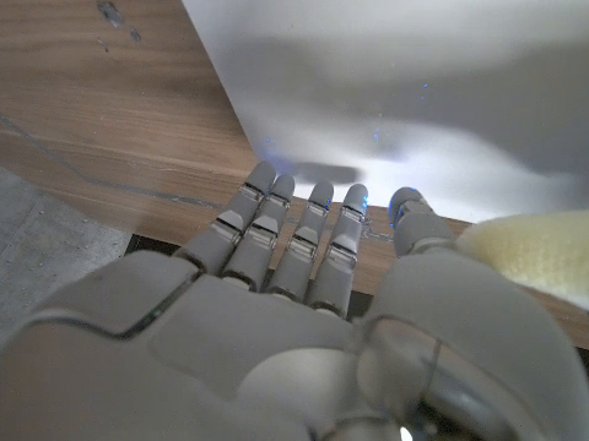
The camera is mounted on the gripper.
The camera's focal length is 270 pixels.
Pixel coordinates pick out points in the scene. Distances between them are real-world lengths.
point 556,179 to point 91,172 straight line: 48 cm
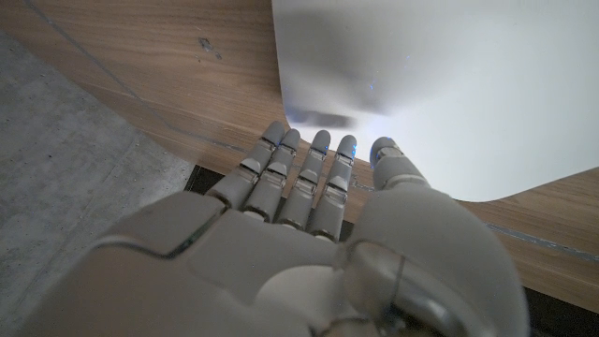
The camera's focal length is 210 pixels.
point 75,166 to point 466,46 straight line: 76 cm
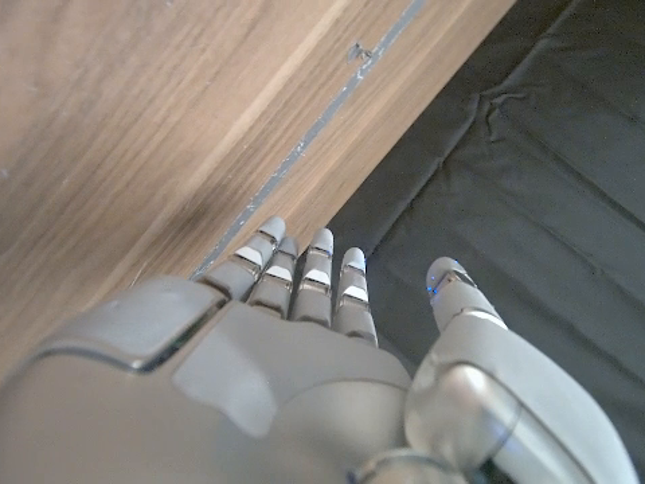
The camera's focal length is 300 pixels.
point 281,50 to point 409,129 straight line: 38 cm
